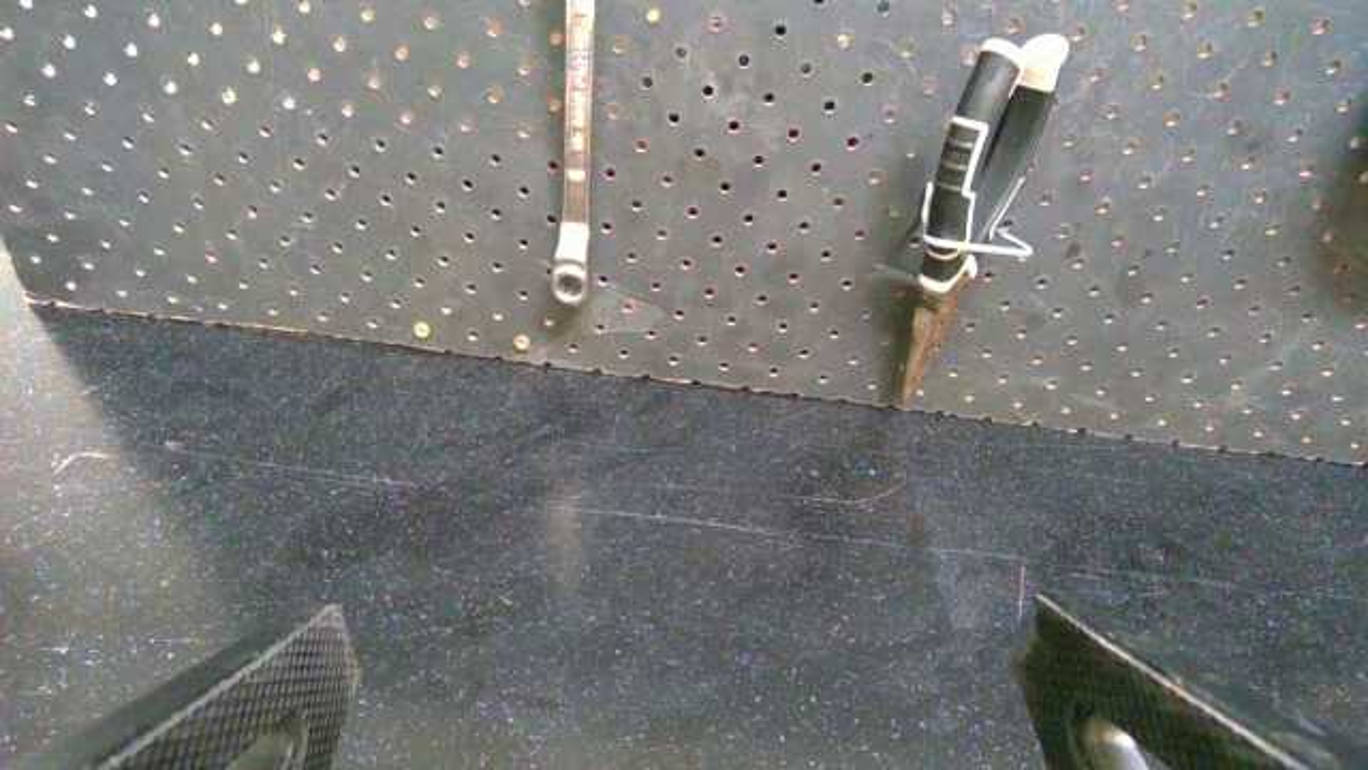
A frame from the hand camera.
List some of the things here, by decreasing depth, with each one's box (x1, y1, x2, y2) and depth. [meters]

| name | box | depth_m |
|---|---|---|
| metal wrench | [549, 0, 594, 306] | 0.326 |
| black handled pliers | [900, 34, 1069, 404] | 0.276 |

